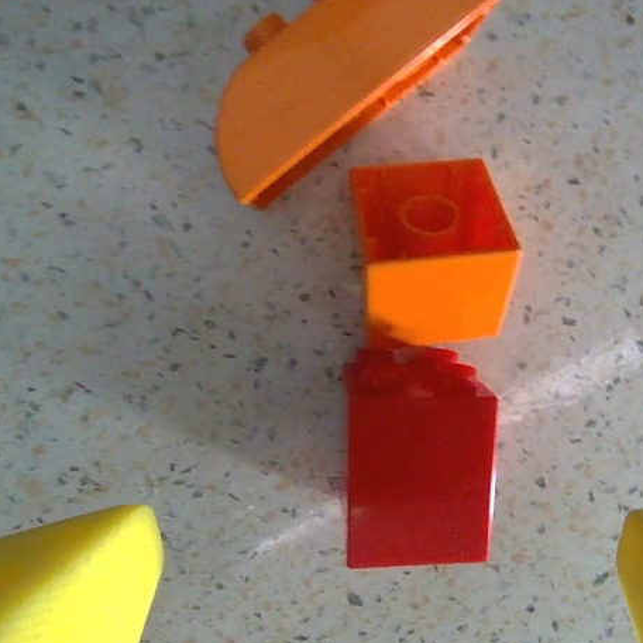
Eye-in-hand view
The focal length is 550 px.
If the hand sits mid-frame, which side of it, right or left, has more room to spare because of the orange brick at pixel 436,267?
left
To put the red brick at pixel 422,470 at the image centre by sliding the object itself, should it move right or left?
left
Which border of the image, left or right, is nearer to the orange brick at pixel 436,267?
right
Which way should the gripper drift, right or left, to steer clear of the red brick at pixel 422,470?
left
